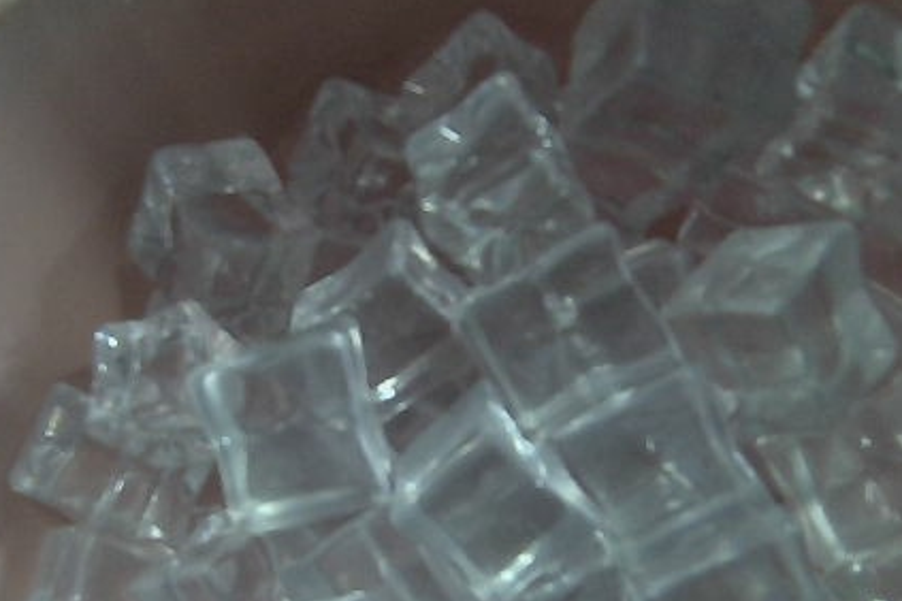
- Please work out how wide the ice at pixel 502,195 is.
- 2.2 centimetres
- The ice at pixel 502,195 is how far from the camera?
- 13.6 centimetres
